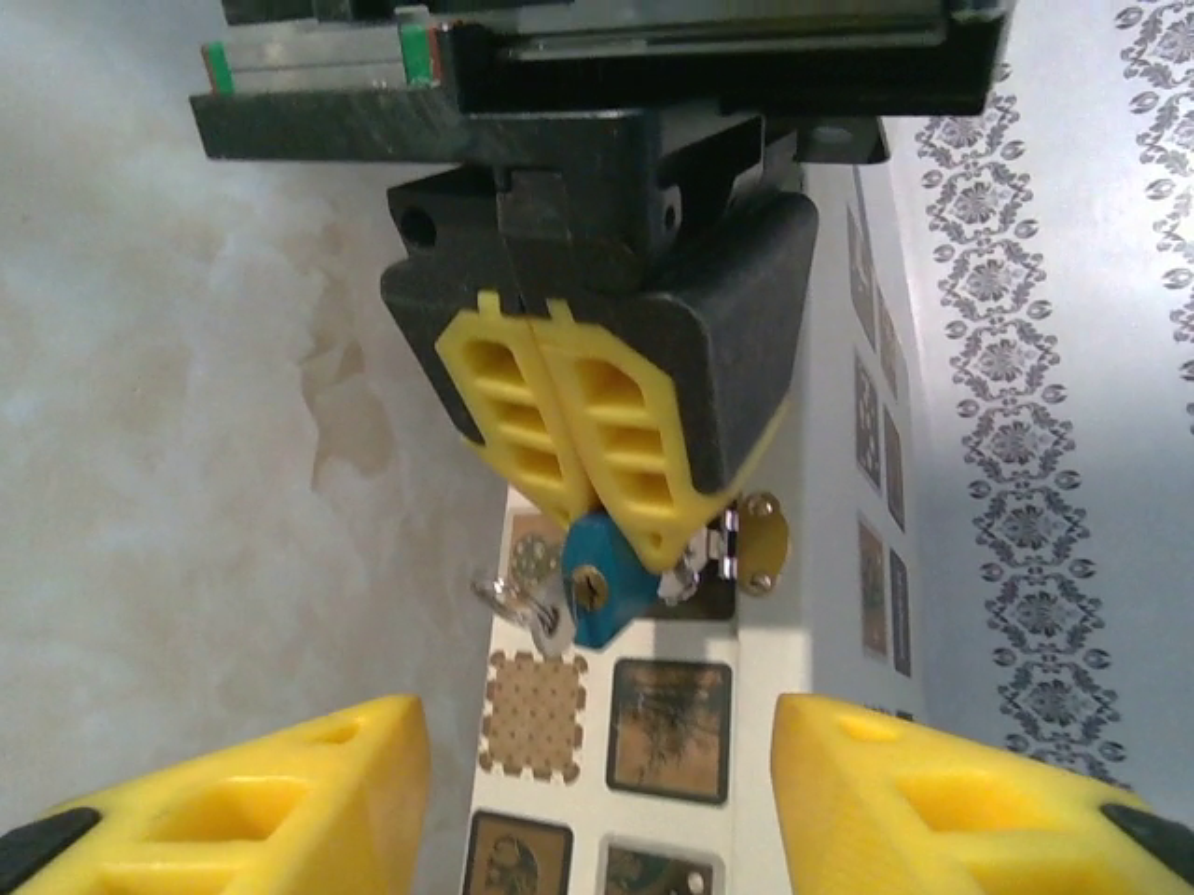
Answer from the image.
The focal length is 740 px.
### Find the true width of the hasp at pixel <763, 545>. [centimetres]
1.0 centimetres

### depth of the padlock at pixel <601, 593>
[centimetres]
13.2 centimetres

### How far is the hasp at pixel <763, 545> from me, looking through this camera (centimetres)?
14.5 centimetres

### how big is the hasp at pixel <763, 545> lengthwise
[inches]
0.8 inches

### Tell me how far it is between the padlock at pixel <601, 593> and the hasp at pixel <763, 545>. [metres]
0.035 metres

